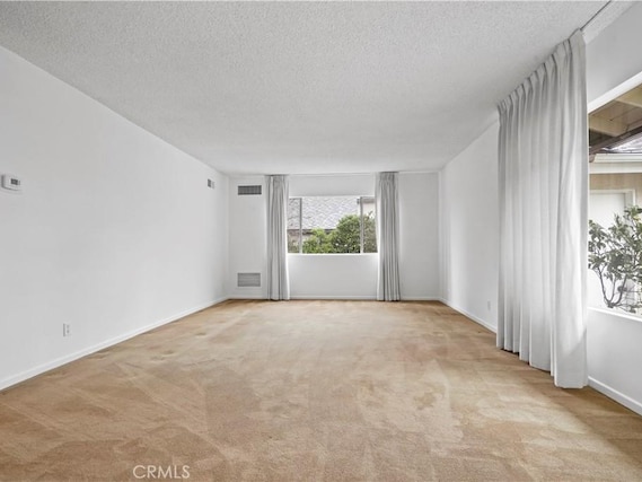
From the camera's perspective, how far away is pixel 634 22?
2523 mm

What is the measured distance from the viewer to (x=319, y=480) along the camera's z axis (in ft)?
5.78

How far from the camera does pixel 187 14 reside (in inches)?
100

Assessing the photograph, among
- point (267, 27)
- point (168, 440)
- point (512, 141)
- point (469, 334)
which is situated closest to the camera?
point (168, 440)

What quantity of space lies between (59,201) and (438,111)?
3.90m

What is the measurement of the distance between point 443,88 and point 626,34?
145 cm

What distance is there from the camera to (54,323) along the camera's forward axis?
3484mm

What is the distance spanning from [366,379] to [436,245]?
5.34 meters

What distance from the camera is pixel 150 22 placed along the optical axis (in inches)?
104

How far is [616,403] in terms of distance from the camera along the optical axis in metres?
2.62

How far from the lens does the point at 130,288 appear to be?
470cm

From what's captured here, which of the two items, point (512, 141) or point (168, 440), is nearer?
point (168, 440)

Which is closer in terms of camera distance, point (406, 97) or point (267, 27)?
point (267, 27)

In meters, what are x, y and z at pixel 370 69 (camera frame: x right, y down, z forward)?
(0.41, -1.43, 3.37)

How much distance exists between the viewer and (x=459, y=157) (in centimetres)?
655

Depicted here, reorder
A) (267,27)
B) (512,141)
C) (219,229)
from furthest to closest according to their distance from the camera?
1. (219,229)
2. (512,141)
3. (267,27)

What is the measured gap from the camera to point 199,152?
6.28 metres

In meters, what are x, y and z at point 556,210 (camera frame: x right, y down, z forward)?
(1.80, -0.23, 3.09)

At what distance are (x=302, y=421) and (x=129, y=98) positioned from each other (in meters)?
3.50

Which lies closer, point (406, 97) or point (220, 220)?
point (406, 97)

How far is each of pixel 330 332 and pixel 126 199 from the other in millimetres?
2886

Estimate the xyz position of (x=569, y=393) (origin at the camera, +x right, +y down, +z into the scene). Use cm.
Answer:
(172, 106, 281)

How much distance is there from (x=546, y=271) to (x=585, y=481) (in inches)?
73.1
